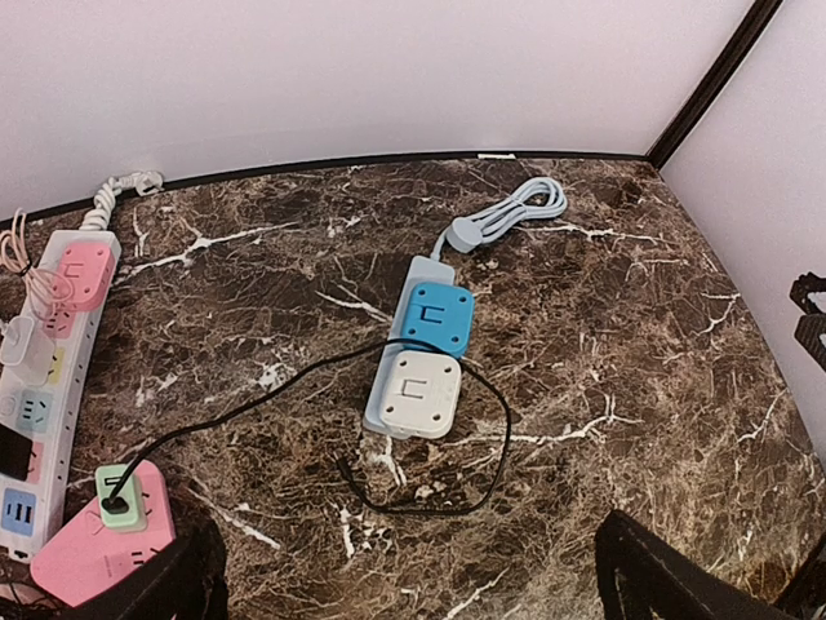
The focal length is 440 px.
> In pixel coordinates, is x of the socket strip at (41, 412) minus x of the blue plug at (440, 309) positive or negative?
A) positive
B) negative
B) negative
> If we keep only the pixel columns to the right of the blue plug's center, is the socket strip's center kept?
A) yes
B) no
B) no
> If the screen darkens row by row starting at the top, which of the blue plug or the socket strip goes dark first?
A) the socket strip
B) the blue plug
B) the blue plug
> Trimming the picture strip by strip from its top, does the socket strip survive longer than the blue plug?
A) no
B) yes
B) yes
